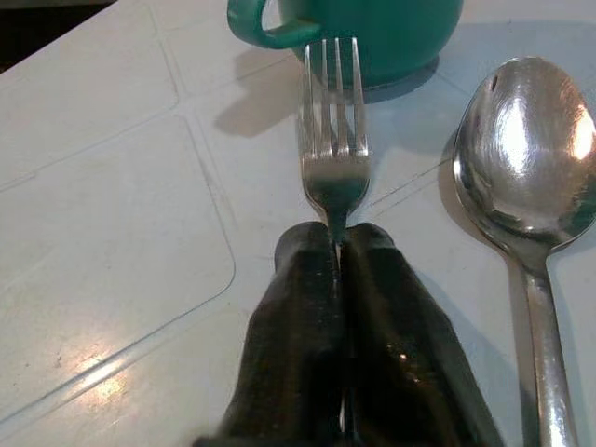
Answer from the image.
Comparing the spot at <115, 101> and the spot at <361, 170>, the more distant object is the spot at <115, 101>.
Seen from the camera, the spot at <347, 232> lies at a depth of 10.4 centimeters.
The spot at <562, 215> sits 10.0 centimeters from the camera.
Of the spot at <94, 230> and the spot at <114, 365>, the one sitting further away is the spot at <94, 230>.
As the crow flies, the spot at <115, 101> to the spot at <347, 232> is 12.9 centimeters.
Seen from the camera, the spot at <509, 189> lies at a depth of 10.6 centimeters.
